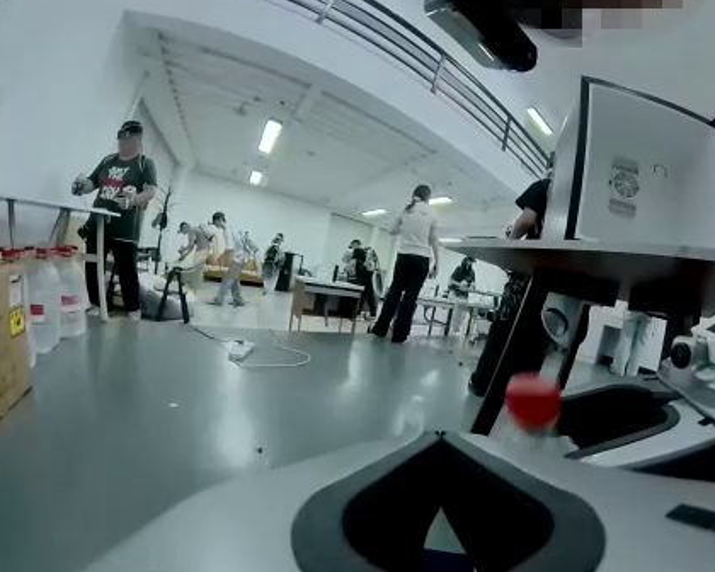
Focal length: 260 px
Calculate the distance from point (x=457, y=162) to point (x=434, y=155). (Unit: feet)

1.6

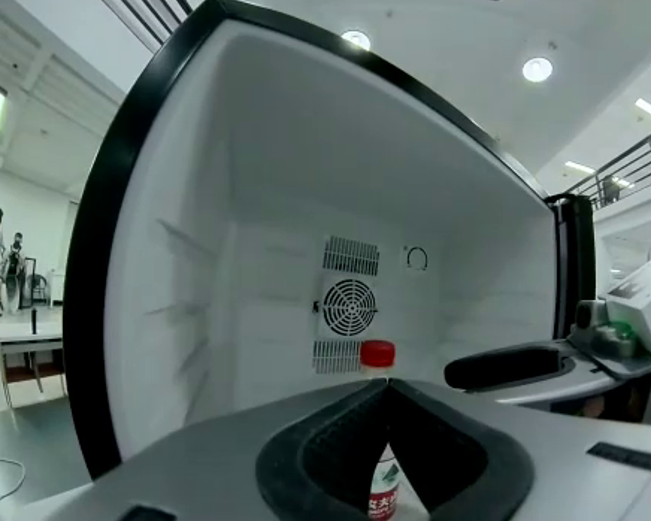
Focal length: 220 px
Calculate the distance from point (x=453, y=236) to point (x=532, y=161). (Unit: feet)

24.2

